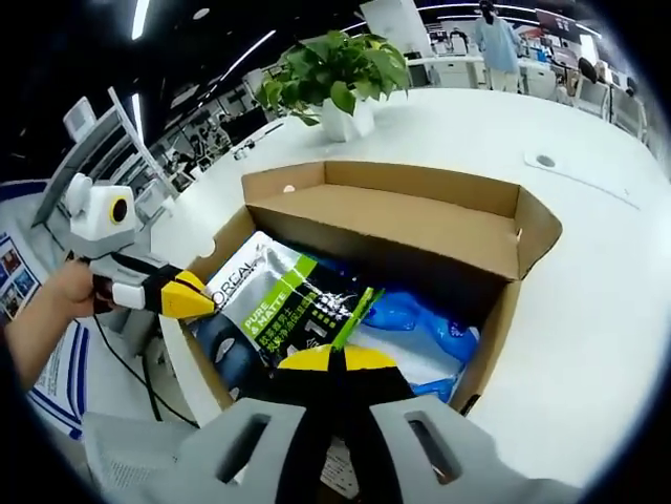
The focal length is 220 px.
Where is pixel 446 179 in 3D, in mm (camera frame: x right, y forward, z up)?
(129, 230, 82)

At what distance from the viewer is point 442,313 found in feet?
0.45

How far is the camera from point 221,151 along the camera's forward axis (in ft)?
15.27

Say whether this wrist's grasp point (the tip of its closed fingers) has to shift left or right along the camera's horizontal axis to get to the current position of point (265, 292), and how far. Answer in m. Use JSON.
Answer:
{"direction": "left", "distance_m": 0.066}

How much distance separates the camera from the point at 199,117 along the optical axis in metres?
4.48

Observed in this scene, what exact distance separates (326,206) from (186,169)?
5.47 metres

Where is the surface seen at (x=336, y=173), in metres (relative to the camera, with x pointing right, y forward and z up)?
(-0.001, 0.342, 0.120)

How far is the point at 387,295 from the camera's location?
0.521 feet

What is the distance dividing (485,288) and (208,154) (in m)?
5.88

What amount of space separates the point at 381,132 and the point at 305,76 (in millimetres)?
234

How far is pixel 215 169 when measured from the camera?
1.06 metres

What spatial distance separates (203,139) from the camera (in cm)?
468.2

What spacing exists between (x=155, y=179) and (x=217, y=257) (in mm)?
2043

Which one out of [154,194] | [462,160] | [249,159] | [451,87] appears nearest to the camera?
[462,160]

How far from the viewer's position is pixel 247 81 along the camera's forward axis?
15.217 ft

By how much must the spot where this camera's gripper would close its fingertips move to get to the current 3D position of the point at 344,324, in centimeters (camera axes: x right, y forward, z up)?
(-0.6, 0.4, 0.8)

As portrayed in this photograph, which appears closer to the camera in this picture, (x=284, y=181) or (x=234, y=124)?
(x=284, y=181)

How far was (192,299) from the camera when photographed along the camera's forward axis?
15.1cm

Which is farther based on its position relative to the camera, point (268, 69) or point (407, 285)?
point (268, 69)

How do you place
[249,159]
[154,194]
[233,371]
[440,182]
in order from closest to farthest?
[233,371] → [440,182] → [249,159] → [154,194]

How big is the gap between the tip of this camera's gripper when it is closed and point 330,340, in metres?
0.01

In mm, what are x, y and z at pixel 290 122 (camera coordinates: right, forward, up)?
(-249, 1051, 686)

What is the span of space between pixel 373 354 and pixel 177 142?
6873 millimetres

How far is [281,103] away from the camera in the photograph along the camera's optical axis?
44.8 centimetres

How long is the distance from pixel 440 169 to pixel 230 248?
0.28m

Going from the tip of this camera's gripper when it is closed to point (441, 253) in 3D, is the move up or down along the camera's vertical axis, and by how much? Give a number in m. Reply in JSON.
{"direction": "up", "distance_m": 0.052}

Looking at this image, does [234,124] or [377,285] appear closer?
[377,285]
